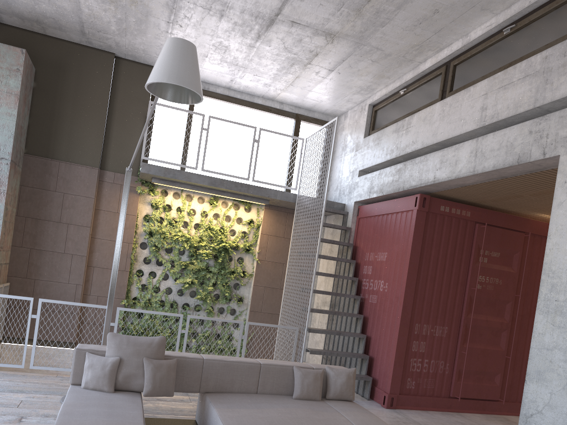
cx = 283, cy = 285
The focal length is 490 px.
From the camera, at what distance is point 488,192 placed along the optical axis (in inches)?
255

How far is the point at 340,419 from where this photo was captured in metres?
4.71

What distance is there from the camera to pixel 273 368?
5.26 m

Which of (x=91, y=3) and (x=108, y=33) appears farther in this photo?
(x=108, y=33)

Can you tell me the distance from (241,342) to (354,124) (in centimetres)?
469

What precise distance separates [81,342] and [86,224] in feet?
6.76

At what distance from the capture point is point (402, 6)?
18.9ft

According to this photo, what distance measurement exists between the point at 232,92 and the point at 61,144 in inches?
127

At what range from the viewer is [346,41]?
22.2 ft

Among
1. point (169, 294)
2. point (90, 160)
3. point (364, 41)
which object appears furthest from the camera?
point (169, 294)

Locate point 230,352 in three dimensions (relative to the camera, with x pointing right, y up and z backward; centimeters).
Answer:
(-103, -131, -945)

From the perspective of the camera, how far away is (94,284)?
8532 millimetres

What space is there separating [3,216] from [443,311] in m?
6.68

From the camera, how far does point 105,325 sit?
561cm

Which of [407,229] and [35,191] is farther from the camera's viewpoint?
[35,191]

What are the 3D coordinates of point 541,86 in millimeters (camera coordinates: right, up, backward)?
(2586, 1993, -4860)

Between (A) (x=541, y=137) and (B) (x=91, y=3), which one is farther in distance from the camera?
(B) (x=91, y=3)

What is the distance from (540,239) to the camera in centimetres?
764

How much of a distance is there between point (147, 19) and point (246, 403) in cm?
566

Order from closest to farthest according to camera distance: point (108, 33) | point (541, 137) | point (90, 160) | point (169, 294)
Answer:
1. point (541, 137)
2. point (108, 33)
3. point (90, 160)
4. point (169, 294)

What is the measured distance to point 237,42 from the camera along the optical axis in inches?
286

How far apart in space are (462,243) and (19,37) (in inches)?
304

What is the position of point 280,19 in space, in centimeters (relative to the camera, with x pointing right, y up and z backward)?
(-4, 353, -643)
